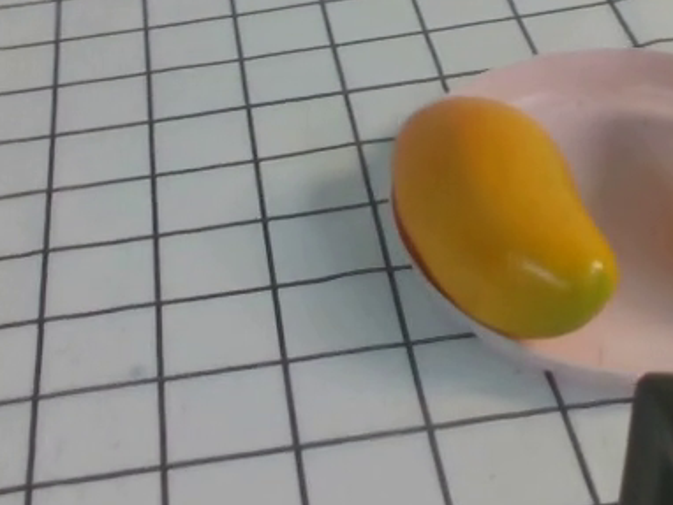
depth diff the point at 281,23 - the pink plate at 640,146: 9 cm.
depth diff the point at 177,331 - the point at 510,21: -12 cm.
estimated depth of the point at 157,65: 55 cm.
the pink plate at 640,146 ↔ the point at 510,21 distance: 11 cm.
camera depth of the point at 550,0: 56 cm.
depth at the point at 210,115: 52 cm.
